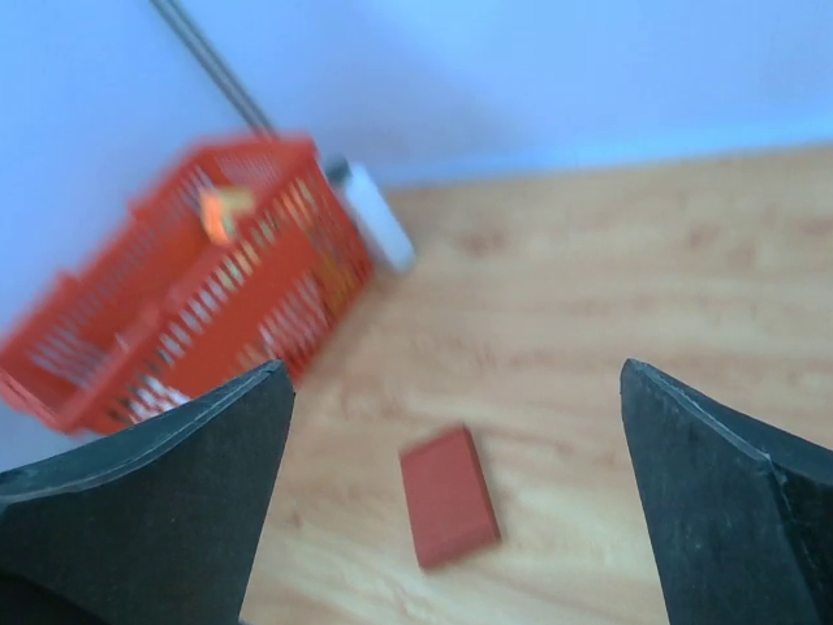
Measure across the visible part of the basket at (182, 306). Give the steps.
Physical span ~ 41.4 cm
Opposite edges: (71, 431), (326, 181)
Span in pixels = sqrt((326 - 71)**2 + (431 - 181)**2) = 357 px
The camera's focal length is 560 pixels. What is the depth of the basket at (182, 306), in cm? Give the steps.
Depth = focal length * physical span / span in pixels = 560 * 41.4 / 357 = 64.9 cm
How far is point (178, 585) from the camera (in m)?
0.09
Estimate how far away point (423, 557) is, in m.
0.53
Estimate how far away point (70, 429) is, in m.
0.57
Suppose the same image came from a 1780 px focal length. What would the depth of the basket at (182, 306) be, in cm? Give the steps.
Depth = focal length * physical span / span in pixels = 1780 * 41.4 / 357 = 206.4 cm
